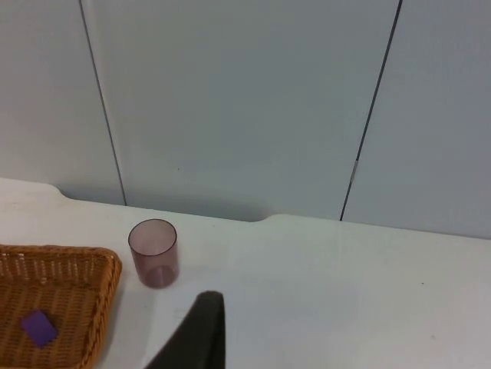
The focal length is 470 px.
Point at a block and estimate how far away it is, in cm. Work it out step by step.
Location: (38, 328)
Endpoints: (29, 314), (49, 342)
Size in the image = √((49 - 29)² + (342 - 314)²) = 34 px
Actual size ≈ 4.7 cm
Depth = focal length × actual size / size in the image = 470 × 4.7 / 34 = 65.0 cm
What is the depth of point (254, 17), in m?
0.587
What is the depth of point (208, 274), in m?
0.744
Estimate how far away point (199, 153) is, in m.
0.772
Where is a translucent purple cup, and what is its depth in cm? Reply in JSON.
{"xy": [153, 254], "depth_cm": 63.9}
